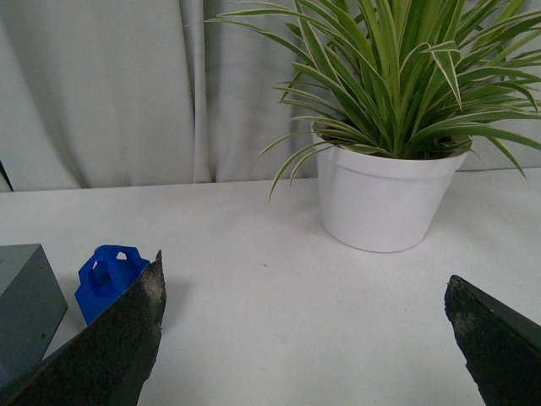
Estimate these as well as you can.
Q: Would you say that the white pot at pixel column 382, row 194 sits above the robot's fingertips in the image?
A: yes
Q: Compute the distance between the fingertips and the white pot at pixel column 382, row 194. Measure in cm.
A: 28.3 cm
